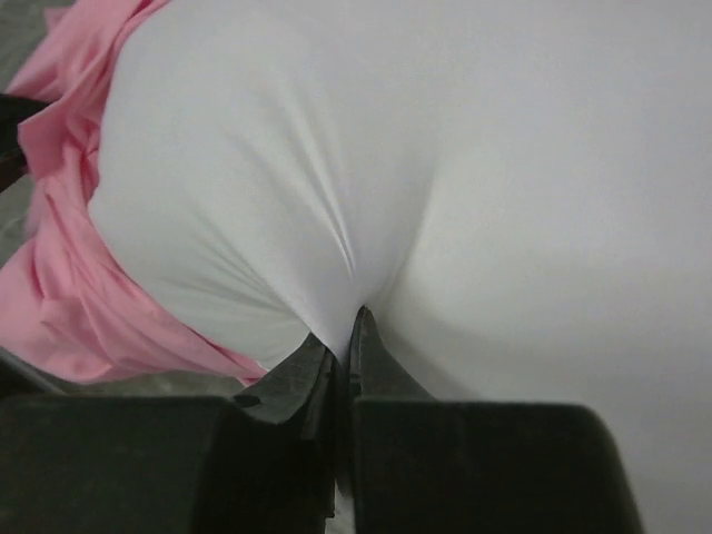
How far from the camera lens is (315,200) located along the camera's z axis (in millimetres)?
169

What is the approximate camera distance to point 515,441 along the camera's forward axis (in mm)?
32

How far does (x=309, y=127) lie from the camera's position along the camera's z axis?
17.8 centimetres

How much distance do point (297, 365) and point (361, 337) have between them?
23 millimetres

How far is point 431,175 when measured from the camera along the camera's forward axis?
0.582 ft

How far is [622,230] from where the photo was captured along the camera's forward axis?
16.0 cm

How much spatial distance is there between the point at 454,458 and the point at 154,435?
0.072 ft

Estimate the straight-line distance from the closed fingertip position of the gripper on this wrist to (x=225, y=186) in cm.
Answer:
7.5

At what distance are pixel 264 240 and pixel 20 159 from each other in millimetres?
221

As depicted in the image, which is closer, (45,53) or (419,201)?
(419,201)

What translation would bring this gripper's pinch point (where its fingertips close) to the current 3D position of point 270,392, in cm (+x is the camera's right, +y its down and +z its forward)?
(-1.2, 0.5, -7.0)

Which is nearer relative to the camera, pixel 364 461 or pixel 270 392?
pixel 364 461

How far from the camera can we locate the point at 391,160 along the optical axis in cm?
17.7

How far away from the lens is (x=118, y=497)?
1.16 inches

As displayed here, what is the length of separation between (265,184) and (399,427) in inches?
5.98

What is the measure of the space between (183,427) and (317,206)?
140 millimetres

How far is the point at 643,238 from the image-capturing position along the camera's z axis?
0.159 meters

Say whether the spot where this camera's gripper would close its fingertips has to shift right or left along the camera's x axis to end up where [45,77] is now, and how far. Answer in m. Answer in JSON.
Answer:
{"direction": "left", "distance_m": 0.202}

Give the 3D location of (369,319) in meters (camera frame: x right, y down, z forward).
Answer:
(0.001, 0.016, 0.129)

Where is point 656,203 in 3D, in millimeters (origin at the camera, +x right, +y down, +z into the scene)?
(107, -23, 158)

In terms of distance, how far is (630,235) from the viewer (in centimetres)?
16.0

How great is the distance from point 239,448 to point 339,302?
11.8 cm

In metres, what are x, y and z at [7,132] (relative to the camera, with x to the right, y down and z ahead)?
(-0.221, -0.082, 0.267)

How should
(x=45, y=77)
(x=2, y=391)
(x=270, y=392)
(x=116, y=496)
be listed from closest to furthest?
(x=116, y=496) → (x=270, y=392) → (x=45, y=77) → (x=2, y=391)

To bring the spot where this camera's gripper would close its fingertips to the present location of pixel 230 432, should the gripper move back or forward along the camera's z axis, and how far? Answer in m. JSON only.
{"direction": "back", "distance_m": 0.114}

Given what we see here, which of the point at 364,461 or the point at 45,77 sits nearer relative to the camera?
the point at 364,461

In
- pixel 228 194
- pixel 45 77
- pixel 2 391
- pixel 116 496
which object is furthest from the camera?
pixel 2 391
